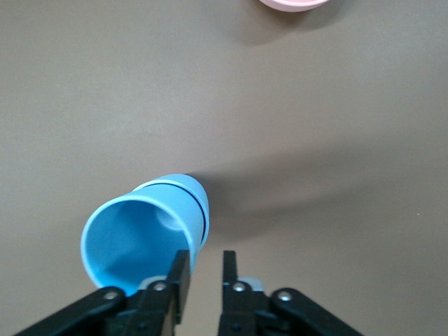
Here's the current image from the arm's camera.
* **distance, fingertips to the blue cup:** 10.3 cm
